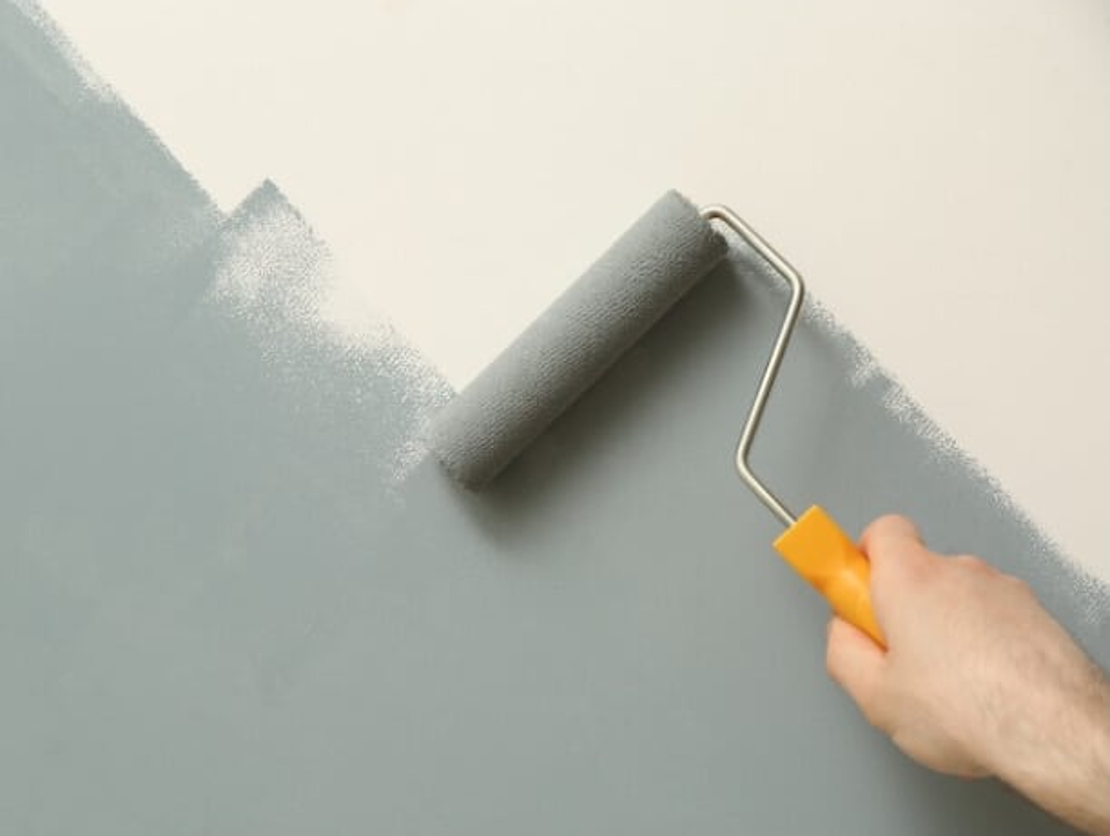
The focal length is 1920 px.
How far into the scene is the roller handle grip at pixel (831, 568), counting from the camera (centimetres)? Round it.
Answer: about 82 centimetres
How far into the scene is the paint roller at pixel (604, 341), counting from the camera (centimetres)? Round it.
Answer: about 86 centimetres
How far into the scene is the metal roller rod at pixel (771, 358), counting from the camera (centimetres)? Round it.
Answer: about 88 centimetres
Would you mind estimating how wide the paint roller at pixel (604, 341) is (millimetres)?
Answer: about 186 millimetres
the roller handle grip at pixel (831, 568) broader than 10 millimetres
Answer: yes
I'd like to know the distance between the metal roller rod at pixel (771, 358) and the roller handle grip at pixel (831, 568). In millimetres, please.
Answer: about 110 millimetres
